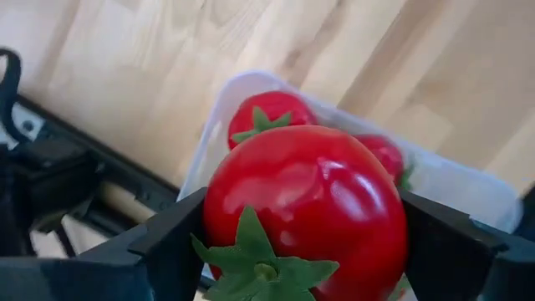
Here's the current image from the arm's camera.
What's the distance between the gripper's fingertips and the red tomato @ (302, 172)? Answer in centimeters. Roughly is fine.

Approx. 4 centimeters.

